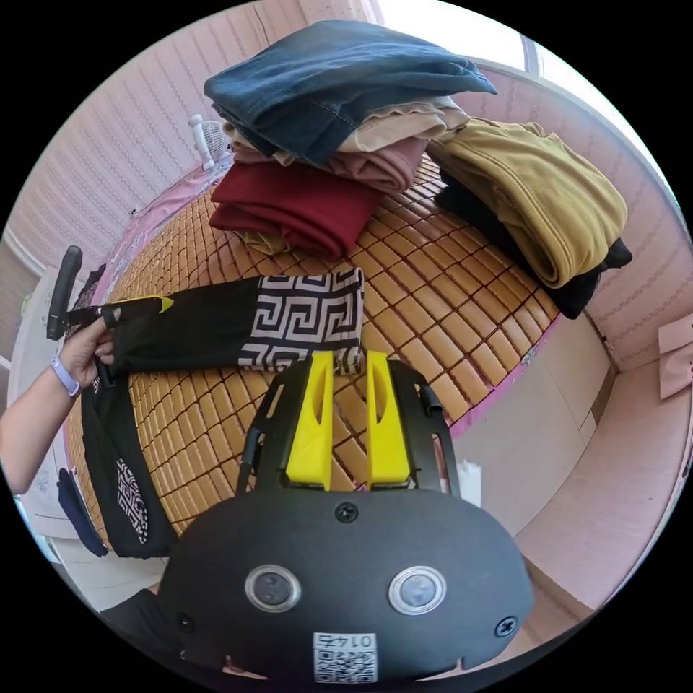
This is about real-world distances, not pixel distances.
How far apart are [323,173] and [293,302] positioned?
0.160 meters

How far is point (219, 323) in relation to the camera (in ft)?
0.711

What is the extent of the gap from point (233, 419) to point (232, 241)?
0.947 ft

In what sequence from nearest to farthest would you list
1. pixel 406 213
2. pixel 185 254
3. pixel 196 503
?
1. pixel 196 503
2. pixel 406 213
3. pixel 185 254

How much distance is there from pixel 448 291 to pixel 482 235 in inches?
4.56

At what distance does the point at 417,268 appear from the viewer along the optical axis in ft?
0.664

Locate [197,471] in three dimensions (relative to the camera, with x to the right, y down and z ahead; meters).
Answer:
(-0.178, 0.138, 0.176)

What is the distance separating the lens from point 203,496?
0.543ft

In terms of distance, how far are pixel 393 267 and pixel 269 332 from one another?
0.151 metres

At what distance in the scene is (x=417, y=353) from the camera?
0.582 ft

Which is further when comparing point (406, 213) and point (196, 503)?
point (406, 213)

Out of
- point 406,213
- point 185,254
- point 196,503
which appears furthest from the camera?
point 185,254

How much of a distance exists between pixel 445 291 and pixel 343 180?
0.174m

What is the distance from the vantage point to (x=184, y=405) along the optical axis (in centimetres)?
20.4

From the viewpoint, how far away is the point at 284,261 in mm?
238

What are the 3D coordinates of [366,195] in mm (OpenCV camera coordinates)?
(22, -187, 196)

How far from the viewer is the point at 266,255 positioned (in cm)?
24.7

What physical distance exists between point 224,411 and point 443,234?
33.2 centimetres

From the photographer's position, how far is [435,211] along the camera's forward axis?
22.7 cm

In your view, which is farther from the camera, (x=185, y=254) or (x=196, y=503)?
(x=185, y=254)

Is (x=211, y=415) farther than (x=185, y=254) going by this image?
No

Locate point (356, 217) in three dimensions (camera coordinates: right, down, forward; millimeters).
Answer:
(9, -150, 194)

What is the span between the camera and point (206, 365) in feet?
0.671
